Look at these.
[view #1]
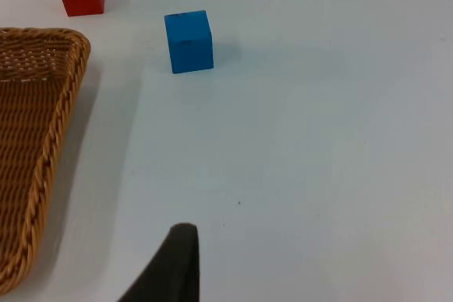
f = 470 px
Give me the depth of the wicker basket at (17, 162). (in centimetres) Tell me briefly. From where the picture was taken, the wicker basket at (17, 162) is about 47.2 cm away.
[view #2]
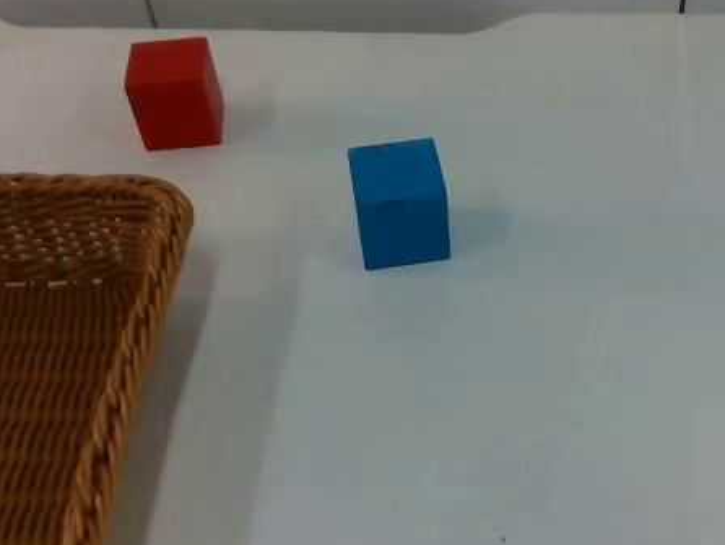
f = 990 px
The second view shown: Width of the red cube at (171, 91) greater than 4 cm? yes
